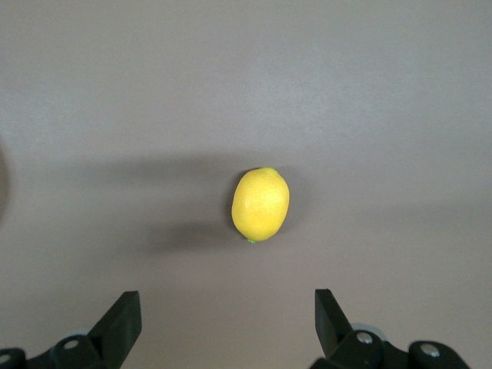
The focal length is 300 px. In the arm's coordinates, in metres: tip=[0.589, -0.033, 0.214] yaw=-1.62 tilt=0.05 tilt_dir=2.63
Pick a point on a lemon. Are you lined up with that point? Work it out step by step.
Lemon: pixel (260, 203)
Spot straight below the gripper: (239, 216)
Gap right in the picture ≈ 0.022 m
Gap up in the picture ≈ 0.016 m
Picture right, in the arm's axes = (cos(yaw), sin(yaw)) = (cos(-1.62), sin(-1.62)) = (-0.049, -0.999)
Picture up, in the arm's axes = (-sin(yaw), cos(yaw)) = (0.999, -0.049)
Move = gap right × picture right + gap up × picture up = 0.022 × (-0.049, -0.999) + 0.016 × (0.999, -0.049) = (0.015, -0.023) m
Target = tip + move = (0.589, -0.033) + (0.015, -0.023) = (0.604, -0.056) m
Distance to move = √(0.015² + (-0.023)²) = 0.027 m
Lined up (within 0.02 m)? 0.027 ≥ 0.02, so no
